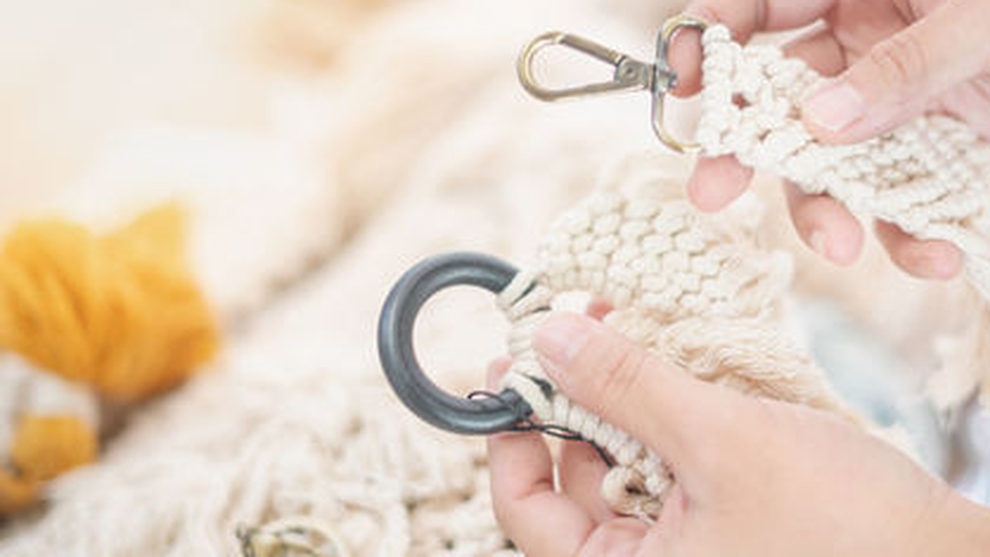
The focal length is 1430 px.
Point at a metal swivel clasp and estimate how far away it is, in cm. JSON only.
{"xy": [621, 74], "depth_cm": 45.0}
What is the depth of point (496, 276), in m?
0.44
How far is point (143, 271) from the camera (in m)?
0.54
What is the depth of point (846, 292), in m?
0.58
